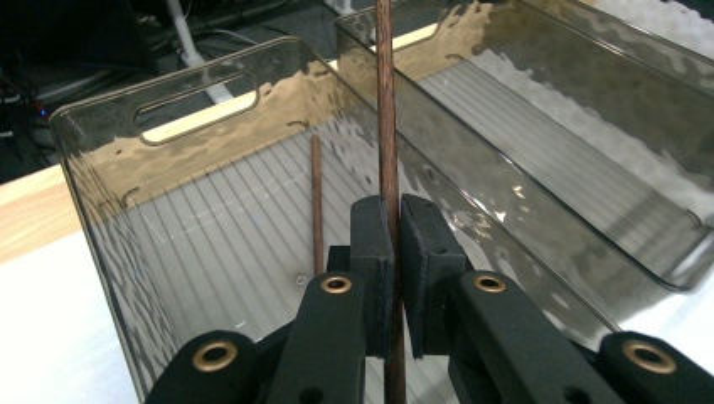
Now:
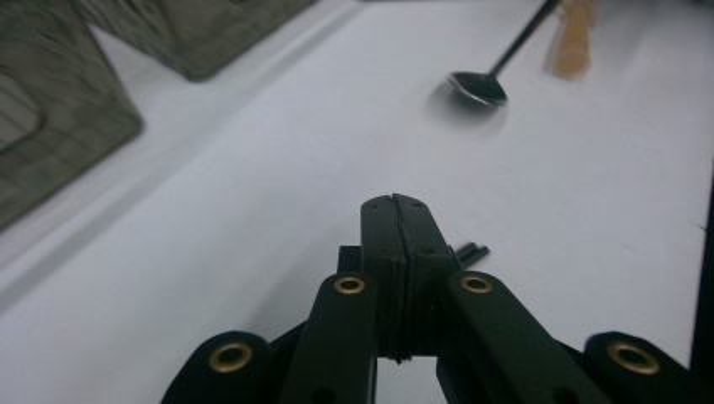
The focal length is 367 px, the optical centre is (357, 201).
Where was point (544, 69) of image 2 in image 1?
out of view
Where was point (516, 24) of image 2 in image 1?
out of view
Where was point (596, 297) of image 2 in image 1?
out of view
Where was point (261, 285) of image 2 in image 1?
out of view
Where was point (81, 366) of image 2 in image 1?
out of view
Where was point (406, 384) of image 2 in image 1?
out of view
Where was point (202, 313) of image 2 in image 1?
out of view
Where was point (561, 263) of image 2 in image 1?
out of view
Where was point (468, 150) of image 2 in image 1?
out of view
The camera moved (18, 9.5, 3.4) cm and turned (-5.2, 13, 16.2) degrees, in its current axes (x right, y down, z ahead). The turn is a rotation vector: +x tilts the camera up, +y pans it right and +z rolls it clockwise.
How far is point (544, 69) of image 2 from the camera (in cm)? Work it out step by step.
Match in image 1: out of view, so can't triangulate
Depth by eye ≈ 23.7 cm
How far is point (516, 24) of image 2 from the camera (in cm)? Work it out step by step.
Match in image 1: out of view, so can't triangulate
Depth by eye ≈ 26.1 cm
